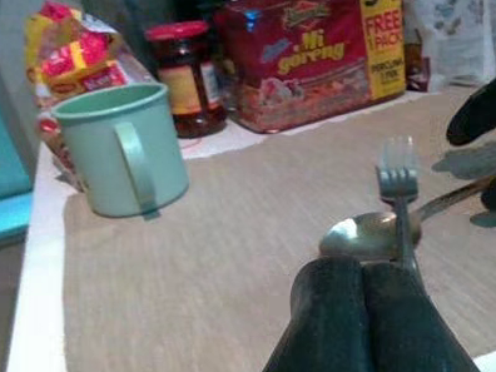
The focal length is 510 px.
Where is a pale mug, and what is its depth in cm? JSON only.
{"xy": [118, 132], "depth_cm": 33.2}
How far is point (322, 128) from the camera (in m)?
0.486
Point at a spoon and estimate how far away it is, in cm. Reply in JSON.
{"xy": [363, 236], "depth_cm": 29.3}
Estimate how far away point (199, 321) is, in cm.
25.2
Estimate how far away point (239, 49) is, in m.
0.465
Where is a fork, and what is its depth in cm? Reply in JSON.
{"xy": [397, 169], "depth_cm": 35.4}
